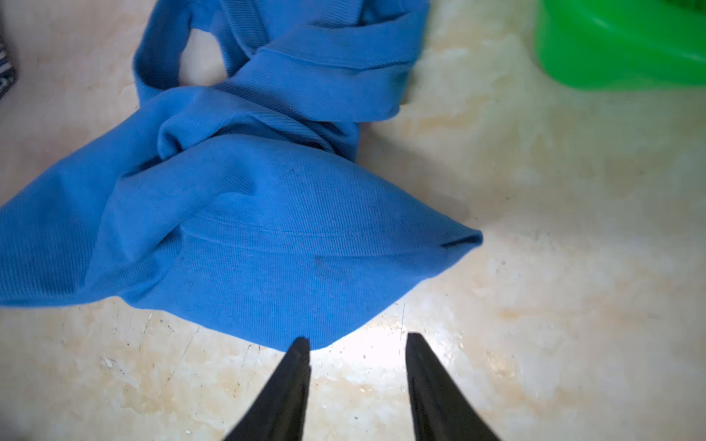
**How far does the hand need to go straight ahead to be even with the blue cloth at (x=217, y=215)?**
0.085 m

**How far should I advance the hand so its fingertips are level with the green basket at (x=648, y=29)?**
0.019 m

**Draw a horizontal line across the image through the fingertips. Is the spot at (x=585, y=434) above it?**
No

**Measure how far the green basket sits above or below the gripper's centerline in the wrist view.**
0.100 m up

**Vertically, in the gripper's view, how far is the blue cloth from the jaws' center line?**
0.014 m up

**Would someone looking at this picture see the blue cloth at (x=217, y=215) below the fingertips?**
No

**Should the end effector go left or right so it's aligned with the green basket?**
Right

